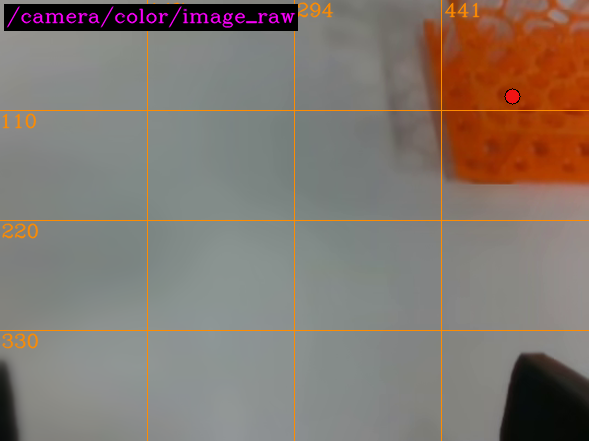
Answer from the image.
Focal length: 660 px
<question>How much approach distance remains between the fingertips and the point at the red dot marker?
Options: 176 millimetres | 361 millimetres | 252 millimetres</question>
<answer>361 millimetres</answer>
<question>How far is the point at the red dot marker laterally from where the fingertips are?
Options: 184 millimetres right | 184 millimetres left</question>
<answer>184 millimetres right</answer>
